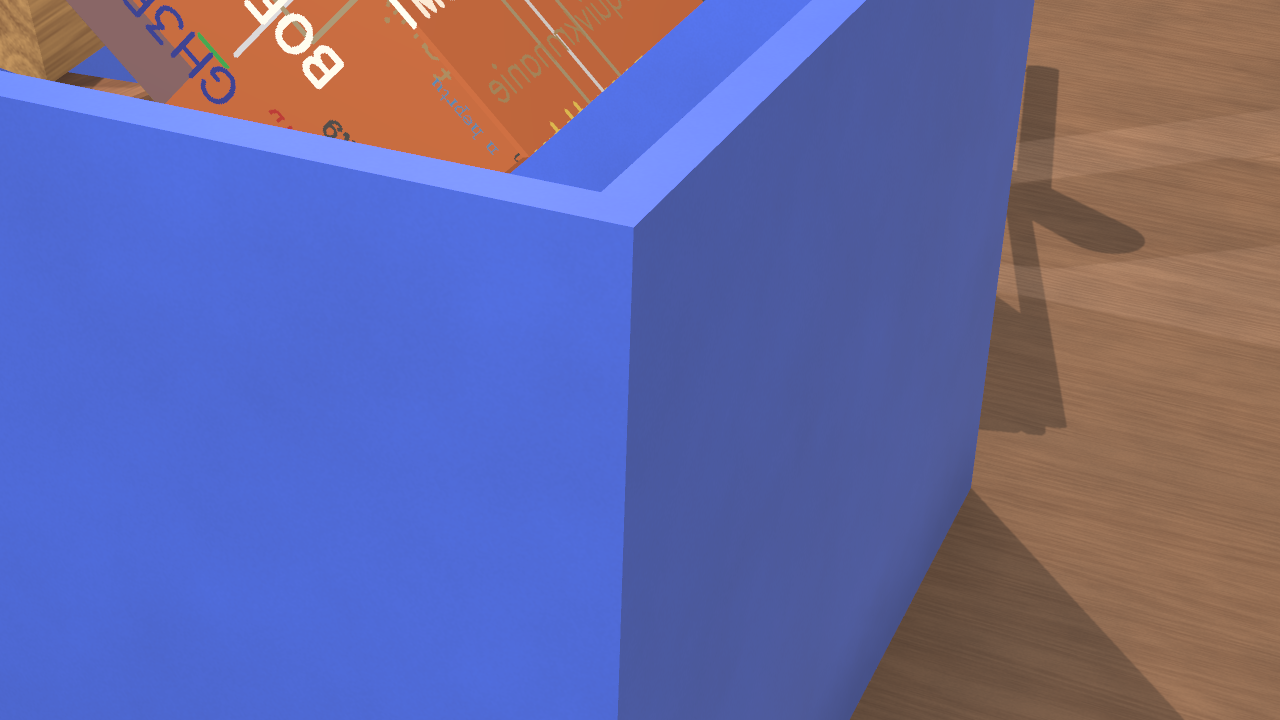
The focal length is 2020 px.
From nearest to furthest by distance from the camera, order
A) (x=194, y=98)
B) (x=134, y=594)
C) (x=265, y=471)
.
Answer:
(x=265, y=471)
(x=134, y=594)
(x=194, y=98)

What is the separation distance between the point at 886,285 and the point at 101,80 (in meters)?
0.27

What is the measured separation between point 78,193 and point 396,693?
0.11m

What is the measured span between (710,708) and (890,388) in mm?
126

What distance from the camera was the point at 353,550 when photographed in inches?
14.37

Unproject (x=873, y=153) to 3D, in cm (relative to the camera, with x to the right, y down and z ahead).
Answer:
(5.1, -4.5, 44.3)

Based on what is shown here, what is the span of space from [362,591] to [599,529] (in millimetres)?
54

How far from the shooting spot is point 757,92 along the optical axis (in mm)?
363

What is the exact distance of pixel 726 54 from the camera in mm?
616

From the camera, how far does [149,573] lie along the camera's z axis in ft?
1.28

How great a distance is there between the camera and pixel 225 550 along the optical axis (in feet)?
1.24

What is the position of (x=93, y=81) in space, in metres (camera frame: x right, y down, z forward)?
(-0.168, -0.086, 0.622)

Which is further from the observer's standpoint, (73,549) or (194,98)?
(194,98)

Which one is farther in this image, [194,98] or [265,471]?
[194,98]

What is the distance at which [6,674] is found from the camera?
41.9 centimetres

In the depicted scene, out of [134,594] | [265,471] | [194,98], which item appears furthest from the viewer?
[194,98]

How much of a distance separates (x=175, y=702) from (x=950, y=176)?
242mm

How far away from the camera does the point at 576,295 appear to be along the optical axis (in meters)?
0.32

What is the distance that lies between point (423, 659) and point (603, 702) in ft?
0.12

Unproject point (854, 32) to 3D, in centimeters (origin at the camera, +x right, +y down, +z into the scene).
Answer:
(4.3, -6.6, 40.7)

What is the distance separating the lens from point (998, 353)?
2.439 feet

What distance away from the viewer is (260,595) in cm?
38.0
